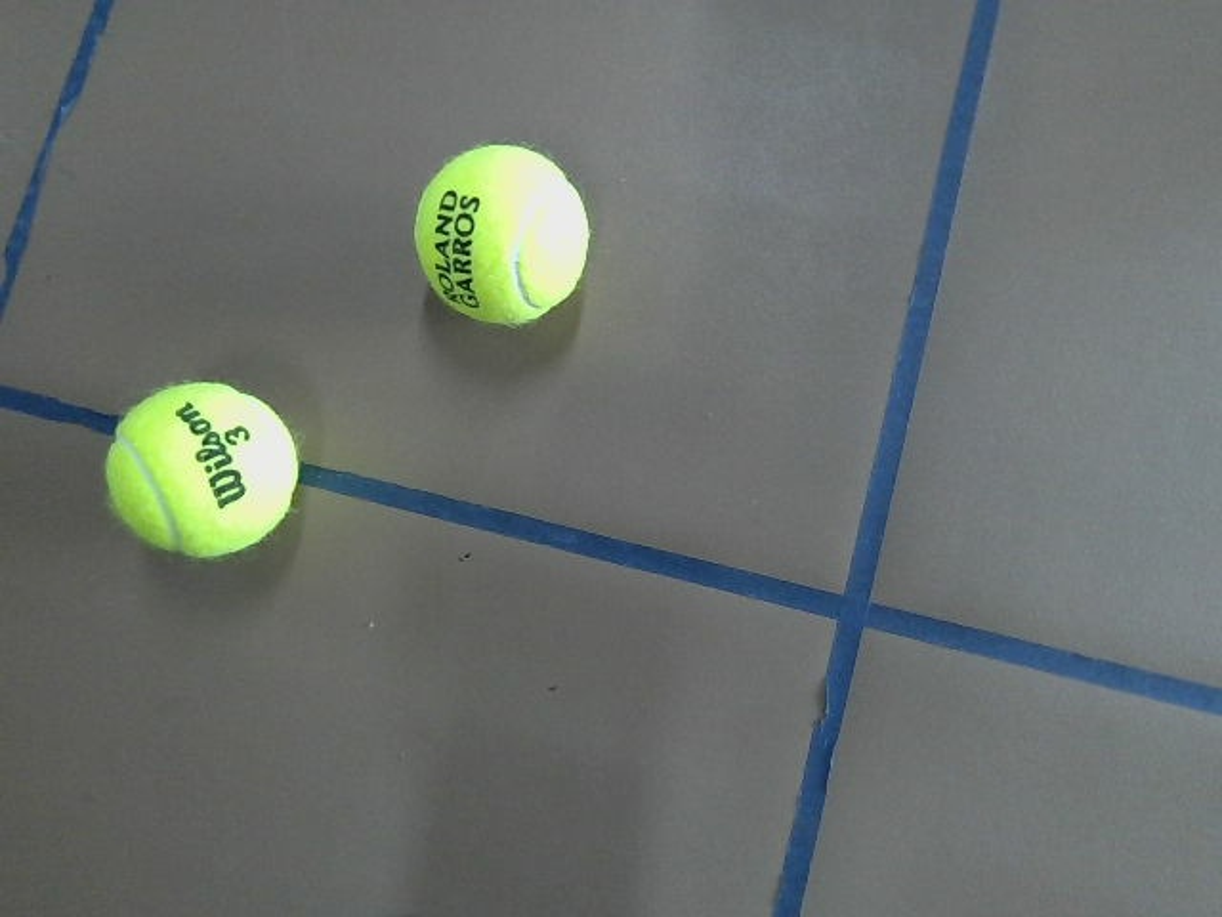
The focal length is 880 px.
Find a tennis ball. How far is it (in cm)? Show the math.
Position in the image: (503, 230)
Edge pixels: (501, 146), (501, 323)
Size in pixels = 323 - 146 = 177 px
True size ≈ 6.7 cm
Depth = focal length · true size / size in pixels = 880 · 6.7 / 177 = 33.3 cm
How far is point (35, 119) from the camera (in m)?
0.413
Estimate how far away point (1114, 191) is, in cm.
36.8
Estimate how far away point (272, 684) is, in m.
0.368
